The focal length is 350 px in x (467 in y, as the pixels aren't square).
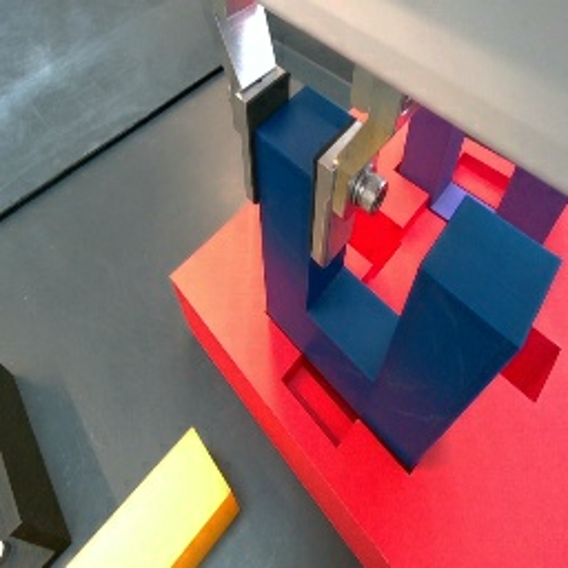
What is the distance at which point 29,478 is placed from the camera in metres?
0.206

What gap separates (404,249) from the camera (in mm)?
242

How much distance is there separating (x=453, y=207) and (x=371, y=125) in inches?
7.13

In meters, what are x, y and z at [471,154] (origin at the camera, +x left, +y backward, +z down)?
(-0.151, -0.268, -0.076)

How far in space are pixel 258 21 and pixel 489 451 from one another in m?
0.179

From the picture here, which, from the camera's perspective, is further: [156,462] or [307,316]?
[156,462]

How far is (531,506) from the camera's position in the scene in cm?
15.6

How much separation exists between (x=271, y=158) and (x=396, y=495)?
129 mm

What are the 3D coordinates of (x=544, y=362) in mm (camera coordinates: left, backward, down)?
(-156, -201, 35)

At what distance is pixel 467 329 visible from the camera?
10.2cm

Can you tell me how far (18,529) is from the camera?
17.4cm

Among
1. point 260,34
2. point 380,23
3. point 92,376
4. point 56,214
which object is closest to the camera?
point 380,23

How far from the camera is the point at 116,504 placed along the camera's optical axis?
0.720ft

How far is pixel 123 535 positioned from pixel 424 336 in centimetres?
16.6

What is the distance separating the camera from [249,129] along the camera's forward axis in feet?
0.438

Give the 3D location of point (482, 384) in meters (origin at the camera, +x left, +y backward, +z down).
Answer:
(-0.065, -0.108, 0.024)

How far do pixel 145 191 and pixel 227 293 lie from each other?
0.185 m

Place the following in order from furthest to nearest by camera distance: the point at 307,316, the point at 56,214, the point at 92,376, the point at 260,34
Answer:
1. the point at 56,214
2. the point at 92,376
3. the point at 307,316
4. the point at 260,34

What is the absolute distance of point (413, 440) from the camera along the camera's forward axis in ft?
0.513

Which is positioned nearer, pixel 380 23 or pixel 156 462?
pixel 380 23

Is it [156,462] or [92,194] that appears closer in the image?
[156,462]

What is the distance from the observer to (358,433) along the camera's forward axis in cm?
17.7

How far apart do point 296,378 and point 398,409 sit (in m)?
0.067
